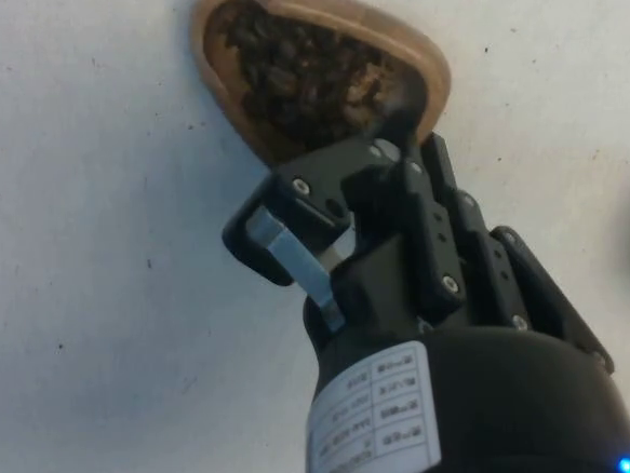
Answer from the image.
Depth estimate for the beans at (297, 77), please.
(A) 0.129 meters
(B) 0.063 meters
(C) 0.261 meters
C
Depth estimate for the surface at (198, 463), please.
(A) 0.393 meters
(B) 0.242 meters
A
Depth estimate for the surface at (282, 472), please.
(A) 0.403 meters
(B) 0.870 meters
A
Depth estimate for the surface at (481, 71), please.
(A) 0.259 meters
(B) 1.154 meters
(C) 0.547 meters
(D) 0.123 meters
A
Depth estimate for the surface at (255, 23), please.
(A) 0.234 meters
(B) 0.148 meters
A
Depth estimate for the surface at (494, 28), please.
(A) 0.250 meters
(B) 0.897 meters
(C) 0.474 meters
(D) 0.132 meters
A
